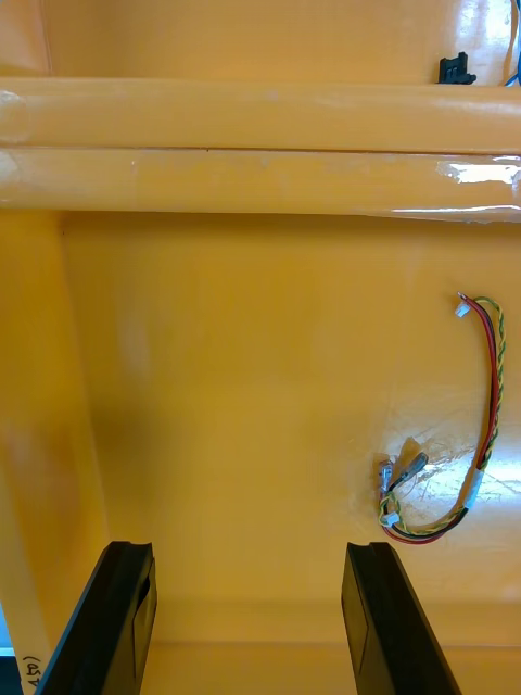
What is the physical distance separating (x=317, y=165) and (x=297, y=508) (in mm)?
182

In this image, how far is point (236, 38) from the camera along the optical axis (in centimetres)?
15.1

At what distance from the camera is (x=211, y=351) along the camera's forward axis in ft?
0.645

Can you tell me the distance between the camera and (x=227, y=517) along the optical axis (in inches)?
9.20

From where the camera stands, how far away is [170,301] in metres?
0.188

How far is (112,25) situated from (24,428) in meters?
0.149

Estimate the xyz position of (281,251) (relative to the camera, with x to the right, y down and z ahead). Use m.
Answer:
(0.013, -0.040, 0.179)

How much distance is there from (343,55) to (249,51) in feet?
0.112

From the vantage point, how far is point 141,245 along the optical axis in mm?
179

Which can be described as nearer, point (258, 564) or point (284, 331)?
point (284, 331)

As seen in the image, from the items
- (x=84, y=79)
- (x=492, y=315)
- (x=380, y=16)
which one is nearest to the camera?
(x=84, y=79)

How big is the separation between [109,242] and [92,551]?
162mm

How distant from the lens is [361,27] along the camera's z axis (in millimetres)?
150

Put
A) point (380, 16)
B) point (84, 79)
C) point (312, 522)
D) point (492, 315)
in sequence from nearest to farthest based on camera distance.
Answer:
1. point (84, 79)
2. point (380, 16)
3. point (492, 315)
4. point (312, 522)

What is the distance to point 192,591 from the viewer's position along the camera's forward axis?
0.838 ft

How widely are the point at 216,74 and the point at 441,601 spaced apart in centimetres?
30.4

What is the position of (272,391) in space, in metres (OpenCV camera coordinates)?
(0.010, 0.021, 0.204)

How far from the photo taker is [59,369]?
18.4 cm

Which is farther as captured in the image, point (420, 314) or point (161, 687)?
point (161, 687)

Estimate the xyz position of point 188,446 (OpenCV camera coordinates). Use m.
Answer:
(-0.032, 0.050, 0.216)

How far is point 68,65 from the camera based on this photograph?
15.4cm

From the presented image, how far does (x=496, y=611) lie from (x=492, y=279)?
214 millimetres

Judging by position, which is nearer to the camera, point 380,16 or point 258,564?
point 380,16
